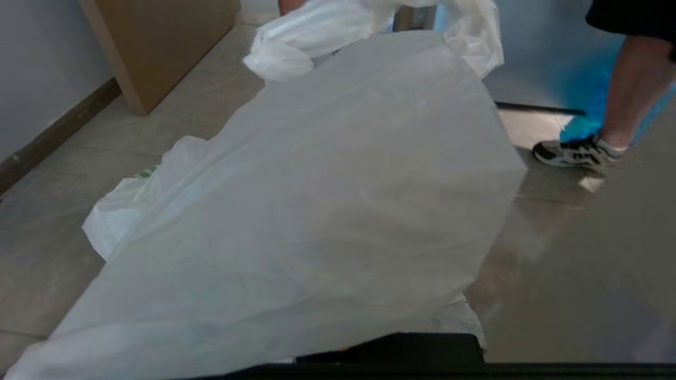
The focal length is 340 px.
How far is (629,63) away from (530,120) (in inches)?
16.80

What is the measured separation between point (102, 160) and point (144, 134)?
0.17 metres

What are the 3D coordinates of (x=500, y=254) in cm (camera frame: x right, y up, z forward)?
(42.6, -16.4, 89.7)

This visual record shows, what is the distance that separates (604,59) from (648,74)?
39.0 centimetres

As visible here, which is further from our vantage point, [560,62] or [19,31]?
[560,62]

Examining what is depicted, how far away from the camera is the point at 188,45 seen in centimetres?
155.3

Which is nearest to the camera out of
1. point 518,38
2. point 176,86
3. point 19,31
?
point 19,31

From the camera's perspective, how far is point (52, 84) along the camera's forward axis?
3.770ft

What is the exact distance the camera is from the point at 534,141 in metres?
1.25

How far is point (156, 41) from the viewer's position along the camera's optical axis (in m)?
1.33

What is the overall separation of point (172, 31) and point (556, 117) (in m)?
1.61

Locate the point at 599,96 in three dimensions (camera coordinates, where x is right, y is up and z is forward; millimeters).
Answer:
(965, 352, 1250)

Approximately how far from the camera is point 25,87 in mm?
1067

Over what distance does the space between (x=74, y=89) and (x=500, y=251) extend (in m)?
1.52

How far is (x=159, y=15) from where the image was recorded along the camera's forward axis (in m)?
1.33

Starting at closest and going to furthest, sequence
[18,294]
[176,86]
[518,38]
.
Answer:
1. [18,294]
2. [518,38]
3. [176,86]

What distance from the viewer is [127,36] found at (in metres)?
1.17

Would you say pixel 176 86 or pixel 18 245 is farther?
pixel 176 86

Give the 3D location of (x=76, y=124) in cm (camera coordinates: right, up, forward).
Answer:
(-95.8, 24.8, 124.4)

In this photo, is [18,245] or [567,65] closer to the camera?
[18,245]

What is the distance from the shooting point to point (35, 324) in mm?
751

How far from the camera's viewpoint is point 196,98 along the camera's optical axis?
142.4 centimetres

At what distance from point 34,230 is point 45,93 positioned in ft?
1.64
